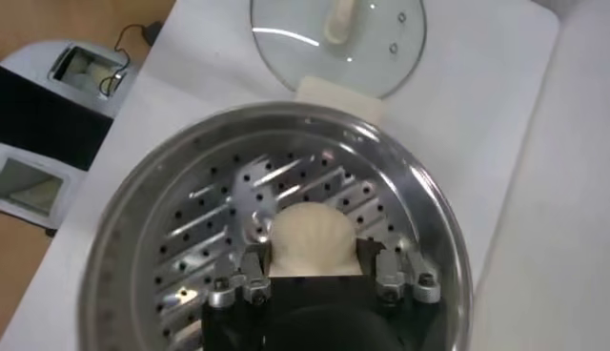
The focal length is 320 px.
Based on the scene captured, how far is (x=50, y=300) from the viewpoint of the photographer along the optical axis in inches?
16.46

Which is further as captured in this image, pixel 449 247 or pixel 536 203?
pixel 536 203

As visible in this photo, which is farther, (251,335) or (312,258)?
(312,258)

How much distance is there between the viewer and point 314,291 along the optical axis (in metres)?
0.158

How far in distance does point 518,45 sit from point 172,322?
657 millimetres

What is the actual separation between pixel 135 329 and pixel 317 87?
0.276 m

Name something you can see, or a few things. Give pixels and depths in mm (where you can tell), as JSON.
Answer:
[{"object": "glass lid", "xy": [376, 48]}, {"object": "perforated tray", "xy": [205, 223], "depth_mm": 309}, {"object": "pleated off-white baozi", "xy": [310, 234]}]

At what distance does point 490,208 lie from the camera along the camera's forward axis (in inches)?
19.31

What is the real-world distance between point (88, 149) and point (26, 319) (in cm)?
61.5

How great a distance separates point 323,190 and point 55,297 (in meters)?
0.399

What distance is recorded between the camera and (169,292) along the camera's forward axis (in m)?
0.300

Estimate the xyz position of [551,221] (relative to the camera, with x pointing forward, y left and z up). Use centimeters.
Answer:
(49.3, -38.7, -6.4)

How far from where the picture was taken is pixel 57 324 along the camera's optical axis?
415 millimetres

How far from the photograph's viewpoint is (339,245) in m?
0.236

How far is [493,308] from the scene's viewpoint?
18.49 inches

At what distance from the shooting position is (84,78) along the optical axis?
40.73 inches

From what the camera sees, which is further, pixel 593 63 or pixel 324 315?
pixel 593 63

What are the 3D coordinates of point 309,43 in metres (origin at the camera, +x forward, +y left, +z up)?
(0.493, -0.003, 0.217)
